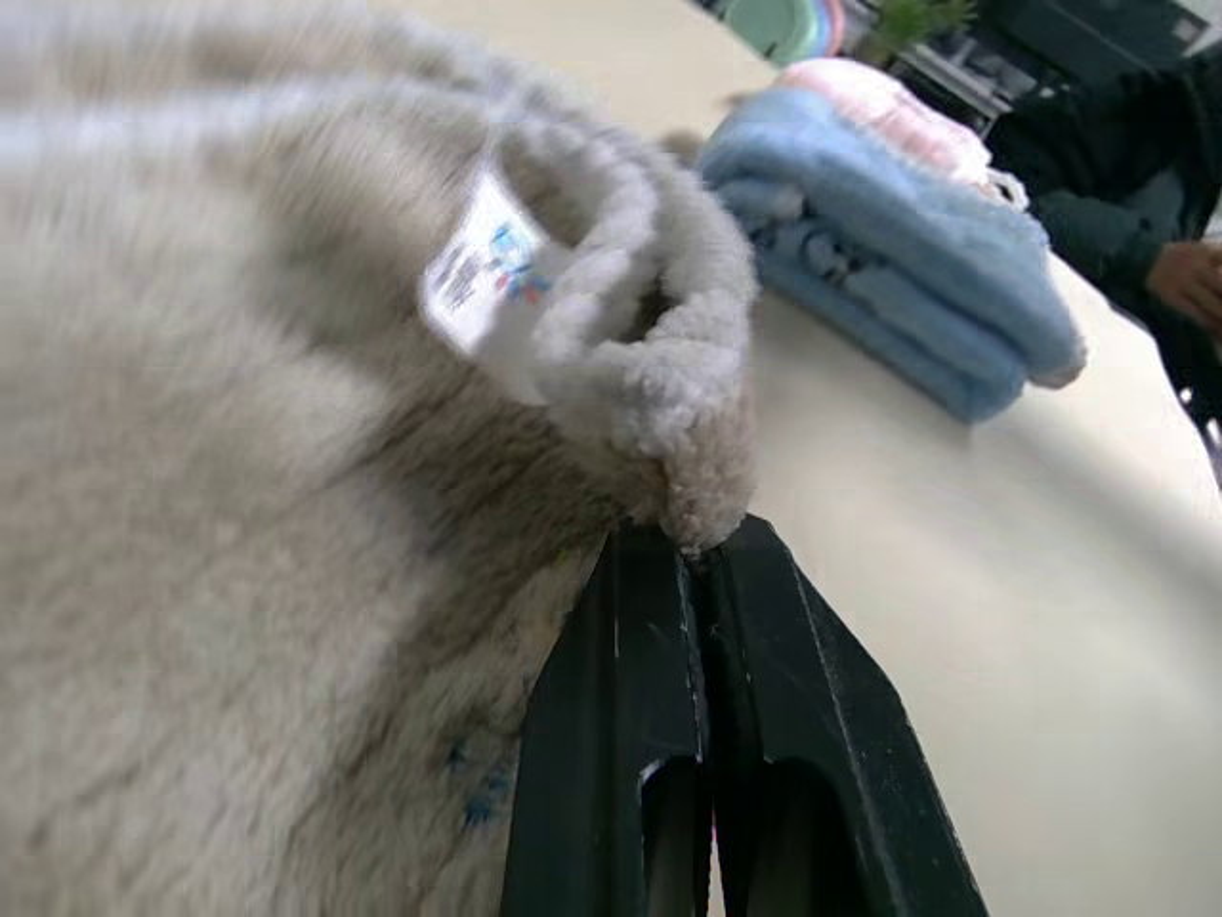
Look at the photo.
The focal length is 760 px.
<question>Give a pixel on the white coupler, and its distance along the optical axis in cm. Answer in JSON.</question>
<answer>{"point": null, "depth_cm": null}</answer>
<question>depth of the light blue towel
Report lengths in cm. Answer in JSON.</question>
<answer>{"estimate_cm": 25.7}</answer>
